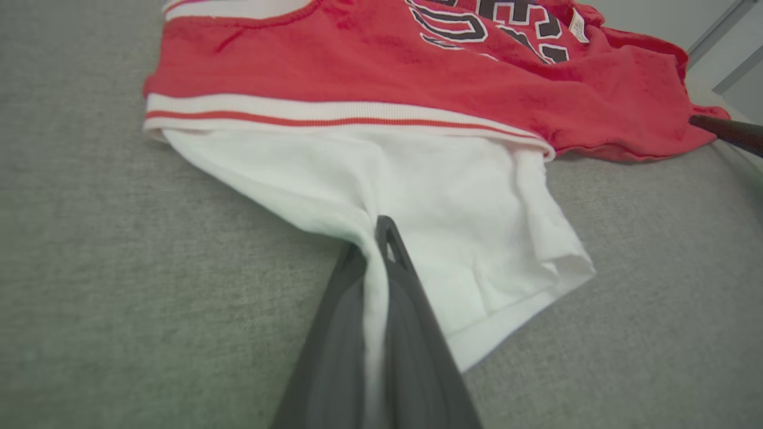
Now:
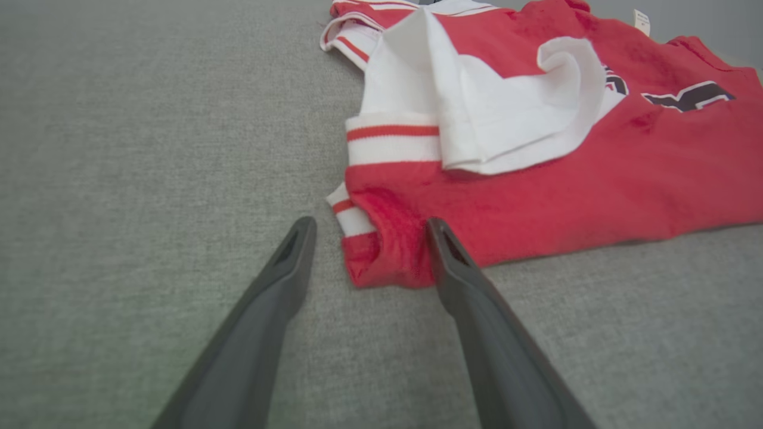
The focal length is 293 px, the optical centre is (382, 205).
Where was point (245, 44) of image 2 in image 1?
out of view
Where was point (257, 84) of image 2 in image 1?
out of view
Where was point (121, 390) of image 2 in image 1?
out of view
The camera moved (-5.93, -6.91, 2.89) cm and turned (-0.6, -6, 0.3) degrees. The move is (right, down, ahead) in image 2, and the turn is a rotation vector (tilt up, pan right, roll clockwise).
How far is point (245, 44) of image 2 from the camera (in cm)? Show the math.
In image 1: out of view, so can't triangulate
Depth by eye: about 17.3 cm
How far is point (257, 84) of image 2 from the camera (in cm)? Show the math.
In image 1: out of view, so can't triangulate
Depth by eye: about 15.0 cm
